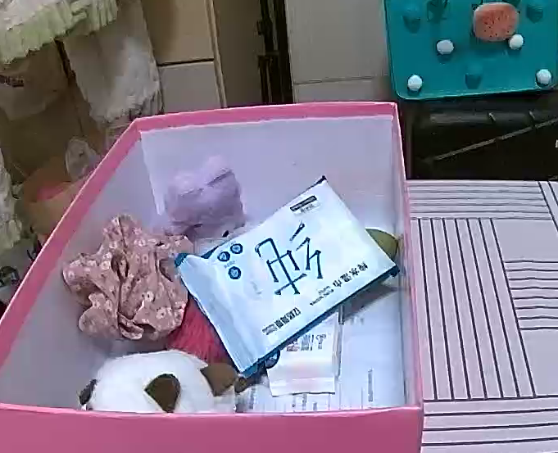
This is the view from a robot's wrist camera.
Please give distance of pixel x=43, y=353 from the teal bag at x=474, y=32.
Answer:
Estimated: 84.2 cm.
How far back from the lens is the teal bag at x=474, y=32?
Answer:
I'd say 92.1 cm.
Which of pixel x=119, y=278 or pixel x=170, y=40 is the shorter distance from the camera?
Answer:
Pixel x=119, y=278 is closer.
